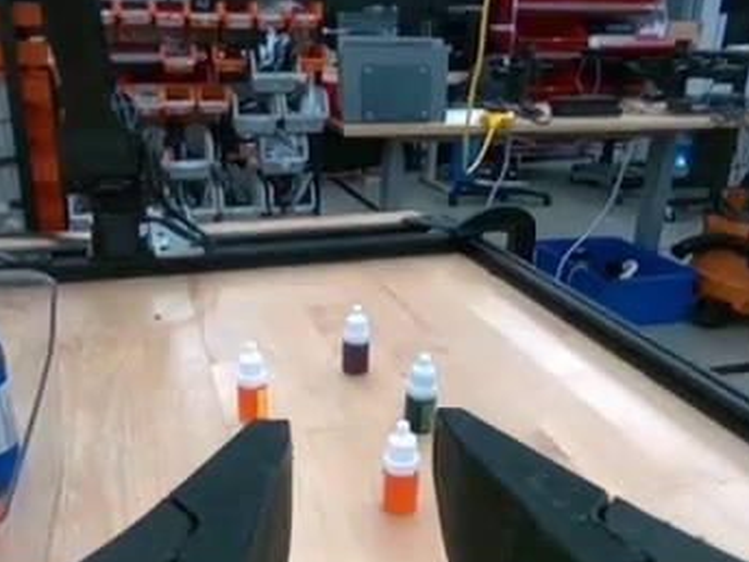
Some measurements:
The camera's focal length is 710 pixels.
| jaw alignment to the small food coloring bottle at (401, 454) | right: 4.2 cm, down: 13.3 cm |
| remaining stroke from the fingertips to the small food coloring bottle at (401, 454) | 20.9 cm |
